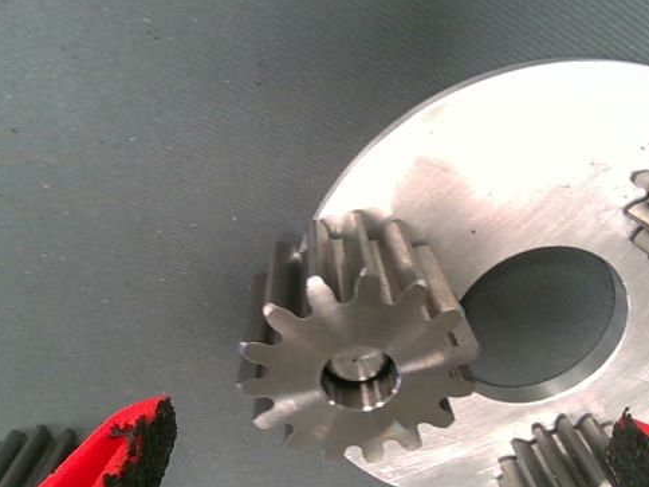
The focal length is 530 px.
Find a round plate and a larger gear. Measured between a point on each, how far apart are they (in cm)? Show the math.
Round plate: at (516, 161), depth ≈ 12.0 cm
Larger gear: at (358, 345), depth ≈ 10.3 cm
Gap across the image ≈ 5.5 cm
Depth gap = 12.0 - 10.3 = 1.7 cm
Distance = sqrt(gap across the image^2 + depth gap^2) = sqrt(5.5^2 + 1.7^2) = 5.8 cm
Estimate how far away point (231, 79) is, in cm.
11.5
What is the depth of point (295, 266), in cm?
11.8
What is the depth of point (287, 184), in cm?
12.7
